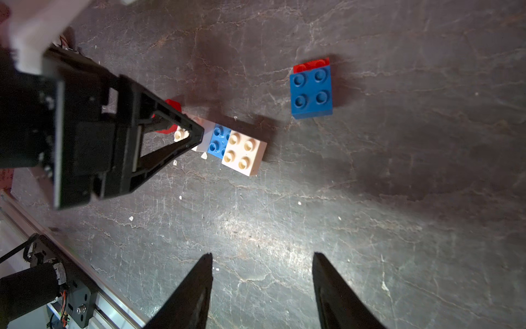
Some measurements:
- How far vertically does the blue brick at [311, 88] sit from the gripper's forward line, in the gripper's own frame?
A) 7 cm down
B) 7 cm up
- B
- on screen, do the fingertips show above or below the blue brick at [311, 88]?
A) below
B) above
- A
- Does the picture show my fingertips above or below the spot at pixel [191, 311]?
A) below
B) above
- B
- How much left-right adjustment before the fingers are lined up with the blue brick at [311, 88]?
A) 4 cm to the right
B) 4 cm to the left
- A
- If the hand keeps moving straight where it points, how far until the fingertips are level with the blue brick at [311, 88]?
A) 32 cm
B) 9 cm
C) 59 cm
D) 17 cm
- B
